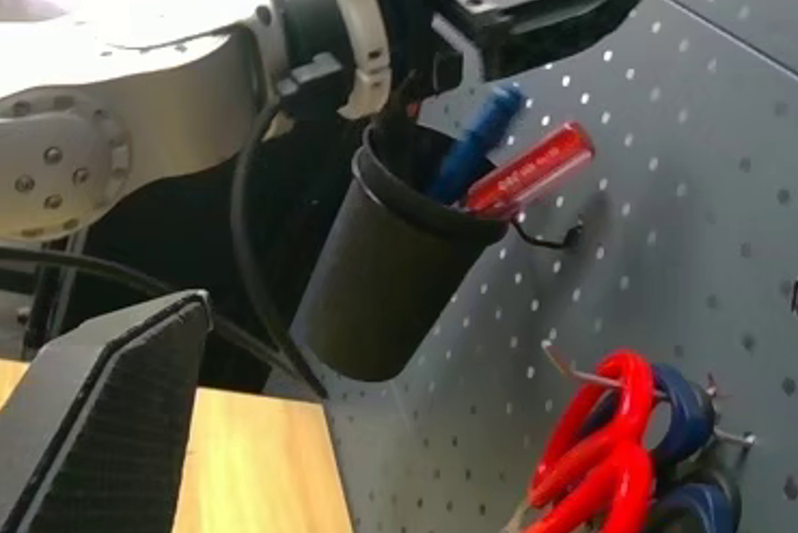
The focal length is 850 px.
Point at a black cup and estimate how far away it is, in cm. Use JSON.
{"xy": [400, 253], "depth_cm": 37.6}
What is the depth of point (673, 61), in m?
0.36
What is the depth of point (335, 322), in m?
0.40
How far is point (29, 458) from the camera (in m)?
0.07
